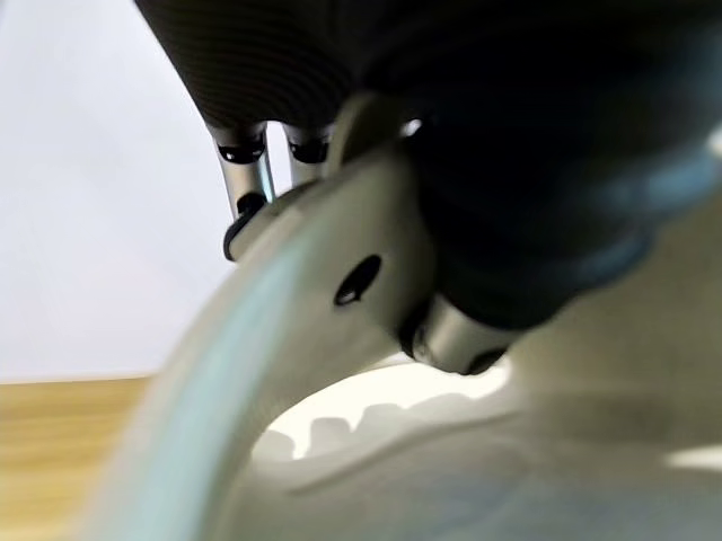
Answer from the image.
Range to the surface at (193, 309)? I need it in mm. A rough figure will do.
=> 147 millimeters.
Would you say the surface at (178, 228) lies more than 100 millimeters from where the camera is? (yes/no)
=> Yes.
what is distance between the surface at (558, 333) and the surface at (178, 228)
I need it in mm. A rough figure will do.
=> That's roughly 168 millimeters.
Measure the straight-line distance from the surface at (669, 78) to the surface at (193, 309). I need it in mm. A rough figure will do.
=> That's roughly 156 millimeters.
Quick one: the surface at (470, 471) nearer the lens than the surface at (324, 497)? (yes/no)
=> No.
